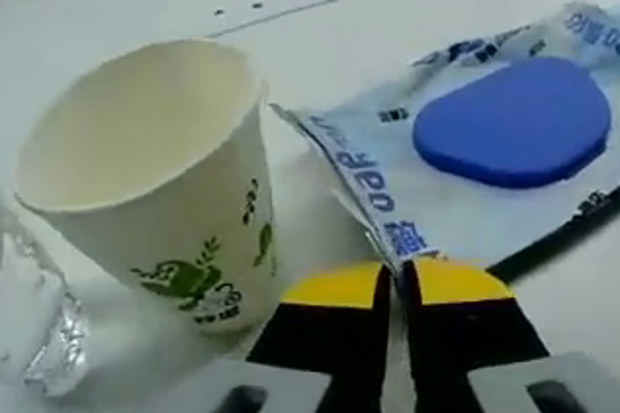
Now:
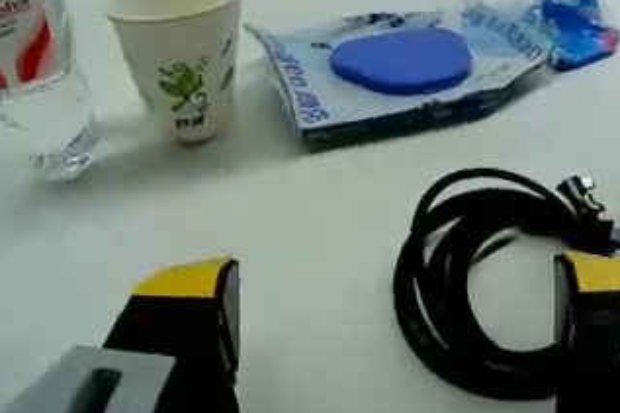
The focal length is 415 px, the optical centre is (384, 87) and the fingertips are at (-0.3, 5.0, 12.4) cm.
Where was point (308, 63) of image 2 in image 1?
[384, 156]
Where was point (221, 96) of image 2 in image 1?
[259, 273]
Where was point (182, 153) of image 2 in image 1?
[217, 346]
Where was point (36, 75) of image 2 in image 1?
out of view
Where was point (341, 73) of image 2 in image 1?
[436, 162]
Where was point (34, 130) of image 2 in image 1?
out of view
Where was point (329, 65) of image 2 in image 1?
[415, 149]
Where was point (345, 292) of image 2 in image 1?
out of view
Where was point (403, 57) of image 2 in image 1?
[521, 122]
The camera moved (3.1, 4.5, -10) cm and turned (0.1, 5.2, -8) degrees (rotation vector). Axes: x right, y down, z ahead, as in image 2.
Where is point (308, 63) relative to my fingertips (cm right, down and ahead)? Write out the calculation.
Same point in image 1: (384, 156)
Lens distortion: small
With the camera's turn undone = (384, 156) rotated by (-0.1, -5.2, 8) degrees = (337, 154)
Disparity in y = 154 − 63 = 91 px
Pixels from centre = 154 − 87 = 67 px
Depth = (focal length × move down − pixels from centre × move ahead) ÷ disparity = (415 × 4.5 − 67 × (-10)) ÷ 91 = (1867.5 − (-670)) ÷ 91 = 2537.5 ÷ 91 = 27.9 cm
Right of the camera = (x − centre x) × depth ÷ focal length = (308 − 384) × 27.9 ÷ 415 = -5.1 cm
Down from the camera = (y − centre y) × depth ÷ focal length = (63 − 87) × 27.9 ÷ 415 = -1.6 cm
From the fingertips = (right, down, depth) − fingertips = (-5.1, -1.6, 27.9) − (-0.3, 5.0, 12.4) = (-4.8, -6.6, 15.5) cm
Would the fingertips close on that exact spot? no
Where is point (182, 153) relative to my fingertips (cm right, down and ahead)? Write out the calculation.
Same point in image 1: (217, 346)
Lens distortion: too large to triangulate
Depth by eye ≈ 20.7 cm
Right of the camera ≈ -11.1 cm
Down from the camera ≈ 3.7 cm
From the fingertips = (right, down, depth) − fingertips = (-11.1, 3.7, 20.7) − (-0.3, 5.0, 12.4) = (-10.8, -1.3, 8.3) cm
Would the fingertips close on that exact spot? no
